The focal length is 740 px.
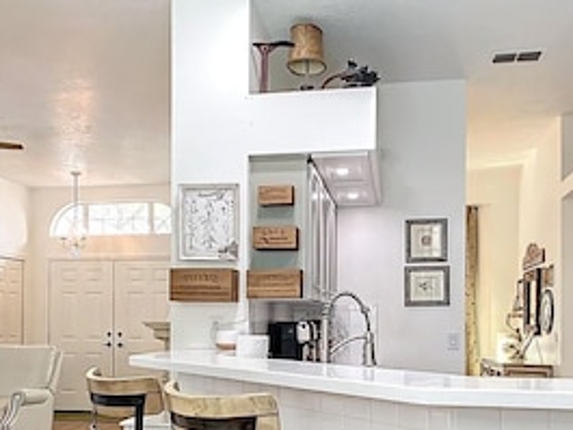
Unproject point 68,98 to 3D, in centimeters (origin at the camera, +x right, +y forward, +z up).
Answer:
(-173, 590, 90)

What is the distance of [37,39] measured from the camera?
15.3 ft

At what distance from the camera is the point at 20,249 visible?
30.8 feet

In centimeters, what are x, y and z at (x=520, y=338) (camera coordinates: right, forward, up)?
(244, 774, -131)

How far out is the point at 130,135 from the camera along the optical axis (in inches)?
278

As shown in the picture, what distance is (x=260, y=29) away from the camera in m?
4.47

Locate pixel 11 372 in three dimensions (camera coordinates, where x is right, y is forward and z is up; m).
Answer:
(-2.73, 7.07, -1.57)

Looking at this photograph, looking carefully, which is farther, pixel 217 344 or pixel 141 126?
pixel 141 126

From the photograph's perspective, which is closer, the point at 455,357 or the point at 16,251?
the point at 455,357

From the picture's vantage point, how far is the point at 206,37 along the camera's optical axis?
4.04 meters

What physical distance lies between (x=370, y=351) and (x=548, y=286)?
2515 millimetres

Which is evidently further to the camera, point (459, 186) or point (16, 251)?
point (16, 251)

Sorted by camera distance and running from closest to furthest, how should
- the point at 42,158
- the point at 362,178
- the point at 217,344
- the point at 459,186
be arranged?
the point at 217,344 < the point at 362,178 < the point at 459,186 < the point at 42,158

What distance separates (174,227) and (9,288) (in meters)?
5.89

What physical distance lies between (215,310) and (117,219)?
19.8 feet

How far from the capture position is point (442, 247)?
551cm

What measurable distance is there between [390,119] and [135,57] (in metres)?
1.94

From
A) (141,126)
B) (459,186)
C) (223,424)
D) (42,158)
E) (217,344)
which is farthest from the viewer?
(42,158)

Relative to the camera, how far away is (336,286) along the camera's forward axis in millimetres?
5557

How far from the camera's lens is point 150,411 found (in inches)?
92.6

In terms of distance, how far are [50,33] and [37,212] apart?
5.53 metres

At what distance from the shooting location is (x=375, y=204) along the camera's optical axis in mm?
5597

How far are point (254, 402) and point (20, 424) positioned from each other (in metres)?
5.41
